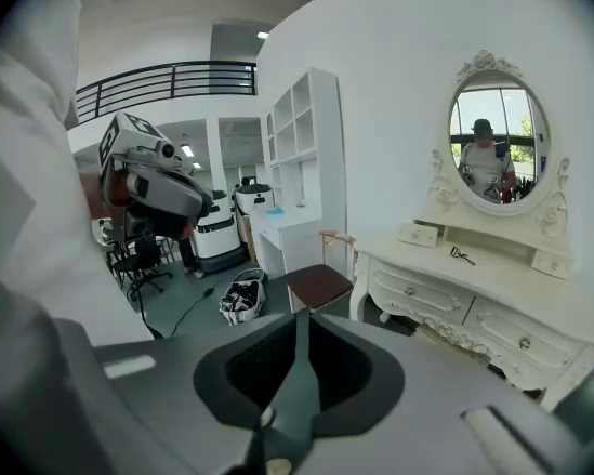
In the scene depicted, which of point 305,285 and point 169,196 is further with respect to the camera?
point 305,285

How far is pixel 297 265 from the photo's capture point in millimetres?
1259

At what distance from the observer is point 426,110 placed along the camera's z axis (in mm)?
593

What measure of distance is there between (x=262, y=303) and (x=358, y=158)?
1.506 m

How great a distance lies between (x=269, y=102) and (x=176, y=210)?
281.9 cm

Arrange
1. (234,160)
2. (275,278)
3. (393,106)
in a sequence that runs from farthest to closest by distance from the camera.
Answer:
1. (234,160)
2. (275,278)
3. (393,106)

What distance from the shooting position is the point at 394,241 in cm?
68.7

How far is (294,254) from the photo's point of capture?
4.023ft

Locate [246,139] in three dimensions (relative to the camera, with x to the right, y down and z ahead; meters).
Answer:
(-1.288, -2.459, 3.655)

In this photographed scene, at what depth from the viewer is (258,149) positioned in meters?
4.545

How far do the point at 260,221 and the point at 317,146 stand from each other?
83.1cm

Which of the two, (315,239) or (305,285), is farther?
(315,239)

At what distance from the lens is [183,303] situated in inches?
61.24

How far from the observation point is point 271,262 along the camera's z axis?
1868mm

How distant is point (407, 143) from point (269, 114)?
1518mm

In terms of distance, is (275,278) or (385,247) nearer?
(385,247)

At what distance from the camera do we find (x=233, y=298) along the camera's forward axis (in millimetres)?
1378

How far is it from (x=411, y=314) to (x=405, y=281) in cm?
14.7

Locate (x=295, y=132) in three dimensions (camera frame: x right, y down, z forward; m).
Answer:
(-0.017, -0.916, 1.283)

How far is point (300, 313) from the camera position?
1.365m

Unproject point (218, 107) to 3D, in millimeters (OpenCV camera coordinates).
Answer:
(-1364, -2205, 2212)

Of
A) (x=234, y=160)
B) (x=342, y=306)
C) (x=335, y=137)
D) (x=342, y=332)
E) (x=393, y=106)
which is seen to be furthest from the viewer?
(x=234, y=160)

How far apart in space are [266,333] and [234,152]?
534.8cm
